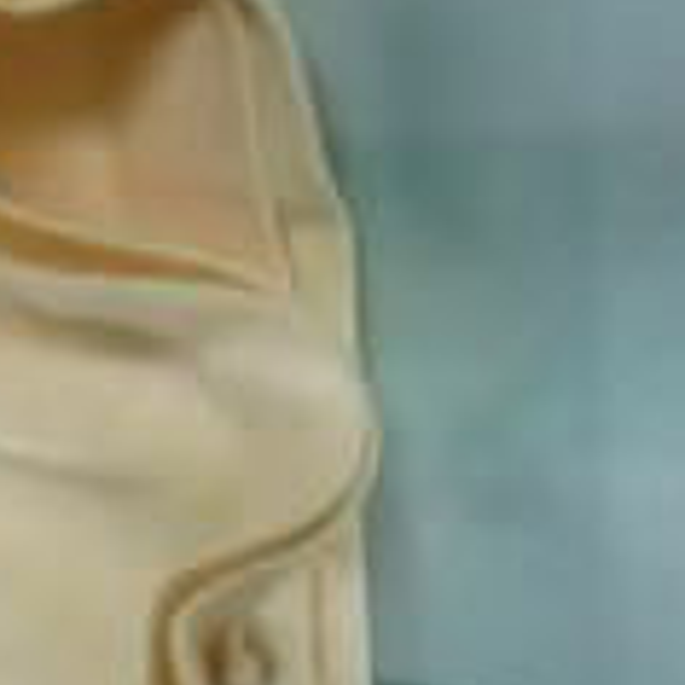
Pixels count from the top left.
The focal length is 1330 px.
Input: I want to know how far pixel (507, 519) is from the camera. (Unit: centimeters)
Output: Approximately 18.6 cm.
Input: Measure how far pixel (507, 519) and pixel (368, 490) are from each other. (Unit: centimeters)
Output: Approximately 2.0 cm.
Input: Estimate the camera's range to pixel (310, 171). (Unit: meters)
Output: Approximately 0.172 m.
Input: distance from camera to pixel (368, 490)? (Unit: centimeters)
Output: Approximately 19.1 cm.
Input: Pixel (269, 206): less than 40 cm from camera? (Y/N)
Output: Y.
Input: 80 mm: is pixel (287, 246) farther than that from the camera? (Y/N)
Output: Y.
